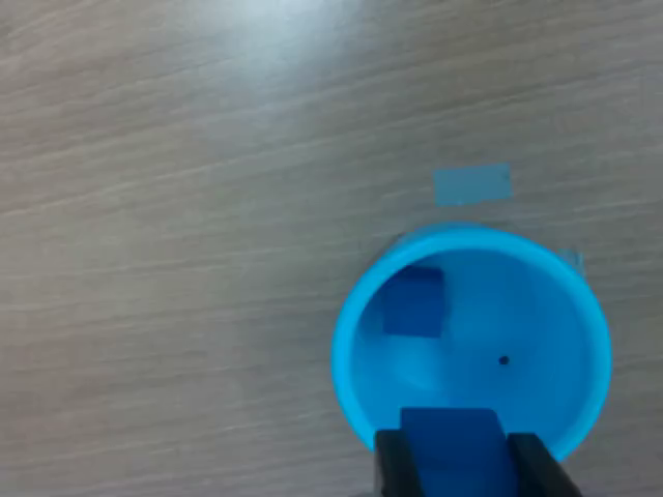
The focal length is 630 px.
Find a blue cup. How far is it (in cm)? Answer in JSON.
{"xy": [519, 349], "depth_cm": 29.2}
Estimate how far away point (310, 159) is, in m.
0.29
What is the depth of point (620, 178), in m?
0.28
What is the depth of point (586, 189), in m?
0.28
